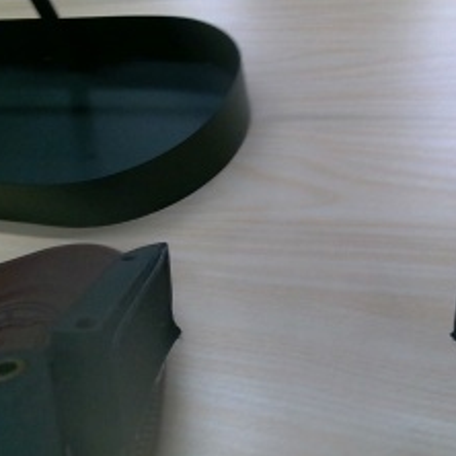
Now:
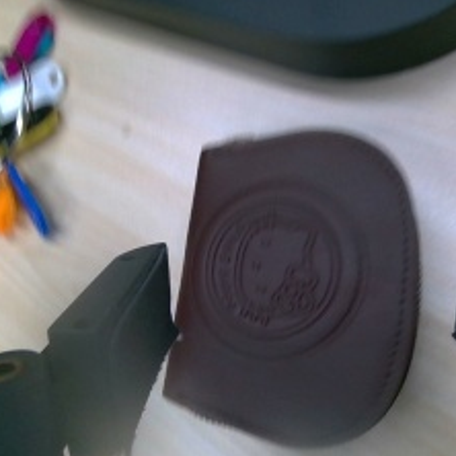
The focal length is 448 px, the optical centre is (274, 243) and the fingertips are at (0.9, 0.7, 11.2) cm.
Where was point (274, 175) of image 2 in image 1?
[17, 284]
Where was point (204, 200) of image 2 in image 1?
out of view
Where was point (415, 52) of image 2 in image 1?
[157, 194]
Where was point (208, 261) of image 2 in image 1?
out of view
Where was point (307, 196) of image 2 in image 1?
[47, 294]
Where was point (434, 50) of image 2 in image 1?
[170, 197]
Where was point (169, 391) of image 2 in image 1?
out of view
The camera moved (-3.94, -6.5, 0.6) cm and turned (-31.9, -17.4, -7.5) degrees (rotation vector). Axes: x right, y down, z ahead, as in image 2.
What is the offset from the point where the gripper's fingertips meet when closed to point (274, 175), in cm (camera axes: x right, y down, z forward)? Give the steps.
In image 1: (17, 284)
Lens distortion: small
With the camera's turn undone = (17, 284) rotated by (31.9, 17.4, 7.5) degrees = (171, 1)
Disparity in y = 1 - 175 = -174 px
Pixels from centre = 1 - 243 = -242 px
Depth = (focal length · move down - pixels from centre · move ahead) / disparity = (448 · (-6.5) - (-242) · 0.6) / (-174) = (-2912 - (-145.2)) / (-174) = -2766.8 / (-174) = 15.9 cm
Right of the camera = (x - centre x) · depth / focal length = (274 - 274) · 15.9 / 448 = 0.0 cm
Down from the camera = (y - centre y) · depth / focal length = (175 - 243) · 15.9 / 448 = -2.4 cm
From the fingertips = (right, down, depth) - fingertips = (0.0, -2.4, 15.9) - (0.9, 0.7, 11.2) = (-0.9, -3.1, 4.7) cm
Between the fingers? no
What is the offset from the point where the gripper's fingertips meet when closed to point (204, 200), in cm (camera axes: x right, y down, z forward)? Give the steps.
In image 1: out of view, so can't triangulate
Depth ≈ 16.9 cm
Right of the camera = (x - centre x) · depth / focal length = (204 - 274) · 16.9 / 448 = -2.6 cm
Down from the camera = (y - centre y) · depth / focal length = (200 - 243) · 16.9 / 448 = -1.6 cm
From the fingertips = (right, down, depth) - fingertips = (-2.6, -1.6, 16.9) - (0.9, 0.7, 11.2) = (-3.5, -2.3, 5.7) cm
Between the fingers? no
